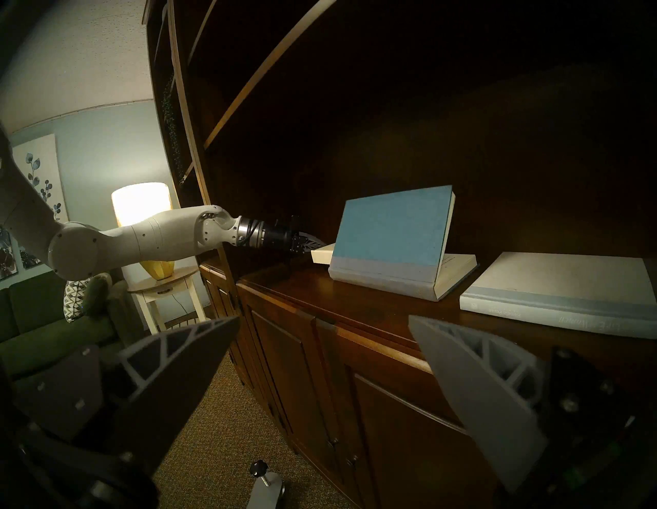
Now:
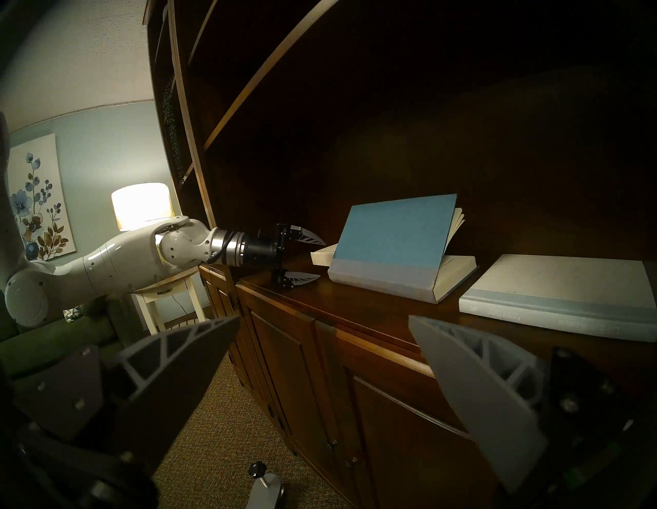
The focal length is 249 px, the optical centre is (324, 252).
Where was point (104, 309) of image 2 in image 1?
[105, 308]
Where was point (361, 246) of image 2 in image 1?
[362, 244]
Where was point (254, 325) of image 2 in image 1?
[255, 323]
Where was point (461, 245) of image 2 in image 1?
[461, 244]
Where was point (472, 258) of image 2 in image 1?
[473, 256]
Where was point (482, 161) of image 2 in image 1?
[482, 159]
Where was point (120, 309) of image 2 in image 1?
[120, 309]
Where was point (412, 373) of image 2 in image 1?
[413, 370]
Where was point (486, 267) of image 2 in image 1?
[486, 265]
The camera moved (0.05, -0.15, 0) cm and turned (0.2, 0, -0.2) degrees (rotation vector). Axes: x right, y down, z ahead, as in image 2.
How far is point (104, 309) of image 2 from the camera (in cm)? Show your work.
In image 1: (105, 308)
Lens distortion: too large to triangulate
Depth ≈ 156.9 cm
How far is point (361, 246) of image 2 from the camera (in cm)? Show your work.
In image 1: (362, 244)
Lens distortion: small
Without the rotation = (362, 244) rotated by (-0.2, 0, 0.2) degrees = (362, 245)
Shift in x = 362 − 361 = 1 px, too small to triangulate
Depth ≈ 48.3 cm
